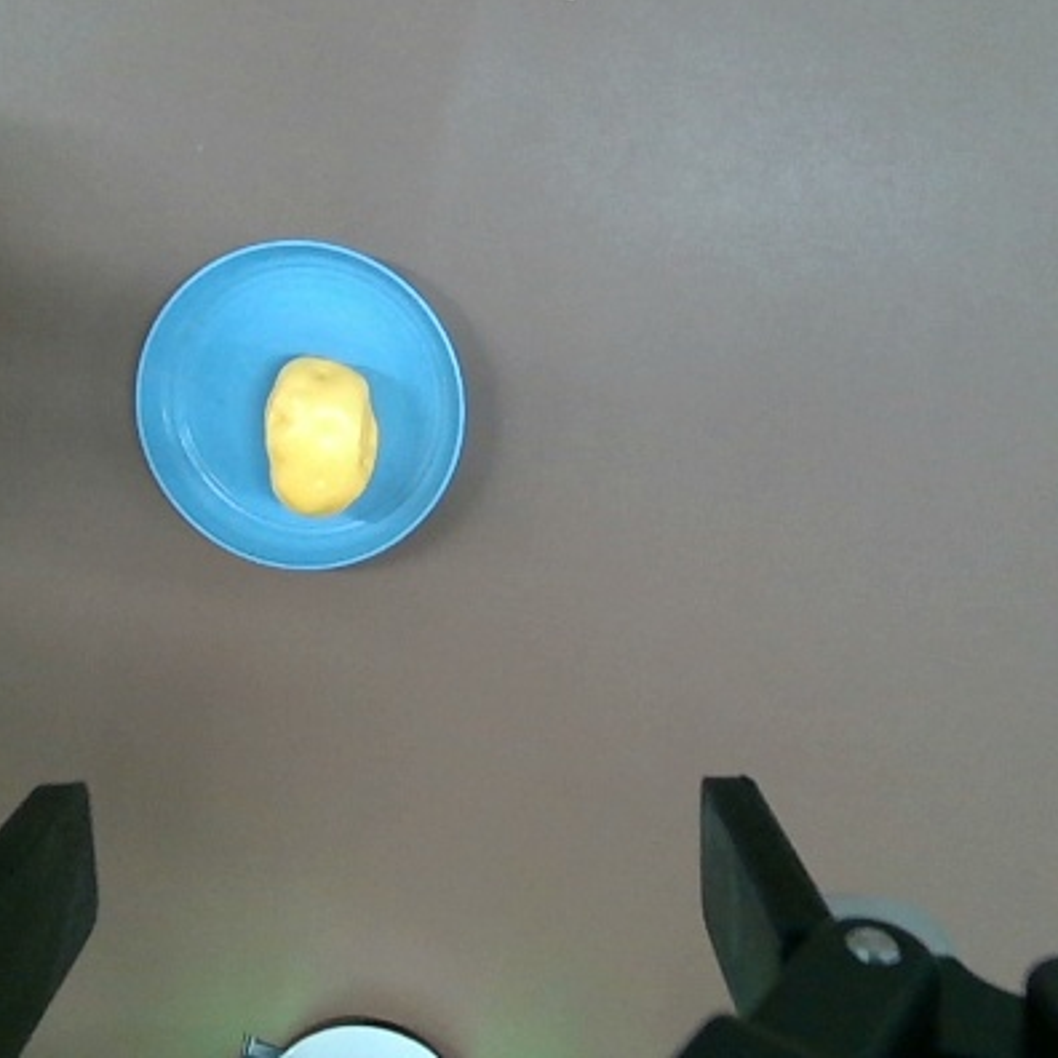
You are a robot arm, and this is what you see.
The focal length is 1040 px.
[request] the depth at the yellow potato?
[reply] 22.9 inches
[request] Width across the yellow potato, please.
[reply] 2.5 inches
[request] Set the gripper width for the light-blue plate: how wide is it?
[reply] 7.8 inches
[request] In the actual world, the yellow potato seen at 319,423 is how far from the light-blue plate seen at 273,303?
[reply] 3.5 inches
